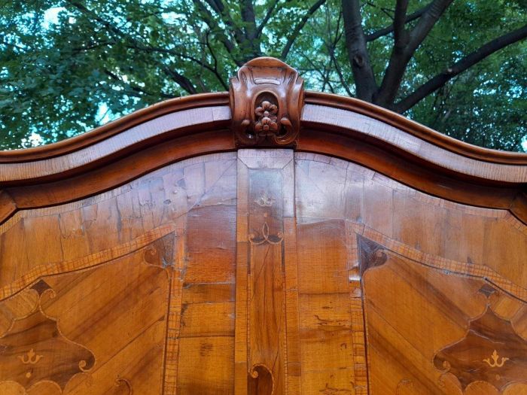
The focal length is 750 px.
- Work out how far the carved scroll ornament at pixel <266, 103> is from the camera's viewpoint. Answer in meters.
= 1.459
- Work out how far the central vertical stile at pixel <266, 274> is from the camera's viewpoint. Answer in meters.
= 1.446
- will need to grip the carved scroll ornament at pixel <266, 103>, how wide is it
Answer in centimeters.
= 14.1
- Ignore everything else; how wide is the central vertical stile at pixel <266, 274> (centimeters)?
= 11.3
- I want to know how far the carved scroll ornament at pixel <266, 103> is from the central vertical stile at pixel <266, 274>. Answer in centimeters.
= 33.2
